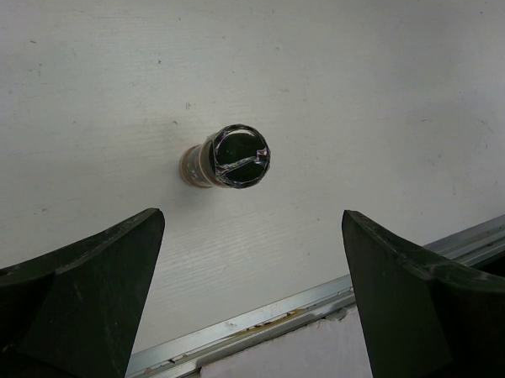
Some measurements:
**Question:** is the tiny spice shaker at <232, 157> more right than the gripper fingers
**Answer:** no

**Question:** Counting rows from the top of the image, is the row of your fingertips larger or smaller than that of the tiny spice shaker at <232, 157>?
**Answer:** larger

